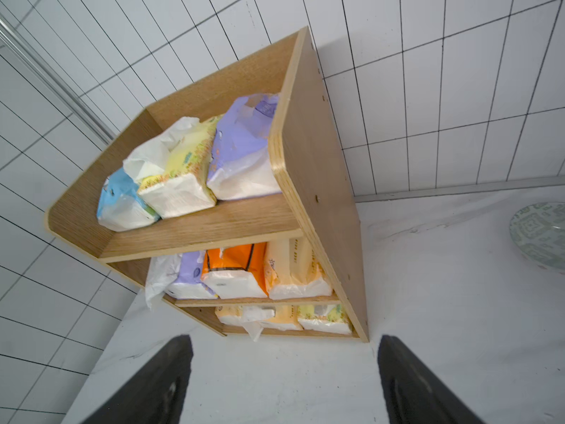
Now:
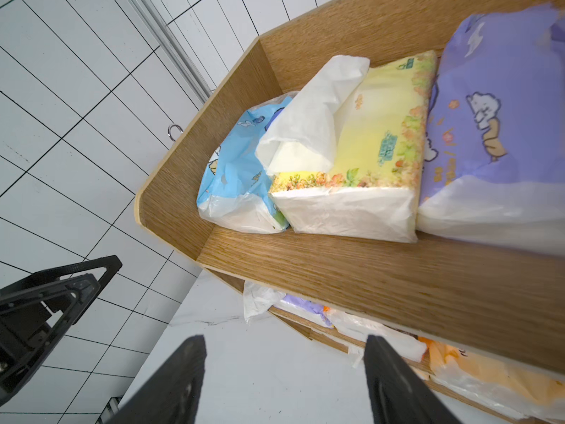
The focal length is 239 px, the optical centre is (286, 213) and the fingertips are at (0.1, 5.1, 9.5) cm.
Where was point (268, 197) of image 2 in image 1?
[137, 196]
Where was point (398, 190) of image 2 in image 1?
[188, 175]
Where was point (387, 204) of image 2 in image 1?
[189, 183]
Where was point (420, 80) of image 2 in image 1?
[211, 127]
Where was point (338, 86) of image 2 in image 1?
[176, 133]
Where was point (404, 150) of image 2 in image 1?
[193, 158]
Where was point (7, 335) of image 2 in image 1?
out of view
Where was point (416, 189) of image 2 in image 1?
[197, 174]
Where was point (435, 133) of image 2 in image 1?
[214, 150]
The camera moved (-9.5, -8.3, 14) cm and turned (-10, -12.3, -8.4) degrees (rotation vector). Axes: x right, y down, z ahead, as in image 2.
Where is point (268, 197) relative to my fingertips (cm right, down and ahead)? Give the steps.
Same point in image 1: (137, 196)
Lens distortion: small
Corrected for the turn = (137, 196) rotated by (10, 12.3, 8.4) degrees = (204, 140)
Parallax in x = 204 - 268 = -64 px
Pixels from centre = 204 - 286 = -82 px
Depth = (focal length · move right - pixels from centre · move ahead) / parallax = (239 · (-9.5) - (-82) · 14) / (-64) = (-2270.5 - (-1148)) / (-64) = -1122.5 / (-64) = 17.5 cm
Right of the camera = (x - centre x) · depth / focal length = (268 - 286) · 17.5 / 239 = -1.3 cm
Down from the camera = (y - centre y) · depth / focal length = (197 - 213) · 17.5 / 239 = -1.2 cm
Offset = (right, down, depth) - fingertips = (-1.3, -1.2, 17.5) - (0.1, 5.1, 9.5) = (-1.4, -6.3, 8.0) cm
If I closed now, would that point be between the fingertips? no
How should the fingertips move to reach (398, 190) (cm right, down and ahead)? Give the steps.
Same point in image 1: (188, 175)
Lens distortion: small
Corrected for the turn = (188, 175) rotated by (10, 12.3, 8.4) degrees = (250, 124)
Parallax in x = 250 - 398 = -148 px
Pixels from centre = 250 - 286 = -36 px
Depth = (focal length · move right - pixels from centre · move ahead) / parallax = (239 · (-9.5) - (-36) · 14) / (-148) = (-2270.5 - (-504)) / (-148) = -1766.5 / (-148) = 11.9 cm
Right of the camera = (x - centre x) · depth / focal length = (398 - 286) · 11.9 / 239 = 5.6 cm
Down from the camera = (y - centre y) · depth / focal length = (190 - 213) · 11.9 / 239 = -1.1 cm
Offset = (right, down, depth) - fingertips = (5.6, -1.1, 11.9) - (0.1, 5.1, 9.5) = (5.5, -6.2, 2.4) cm
If I closed now, would that point be between the fingertips? no
